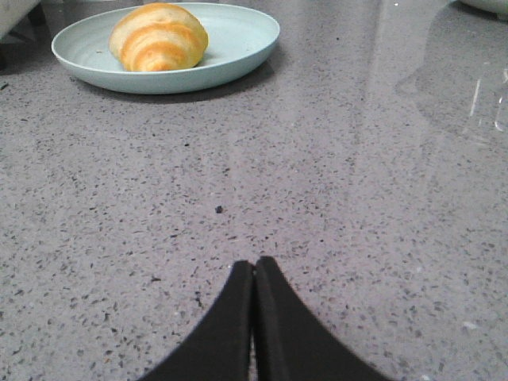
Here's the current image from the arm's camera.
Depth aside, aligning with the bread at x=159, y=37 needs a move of 3 inches left and 3 inches up.
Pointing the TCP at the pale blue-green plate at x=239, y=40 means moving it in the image up.
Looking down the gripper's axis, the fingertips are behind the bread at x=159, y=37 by 9 inches.
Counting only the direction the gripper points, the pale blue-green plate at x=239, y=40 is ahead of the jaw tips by 13 inches.
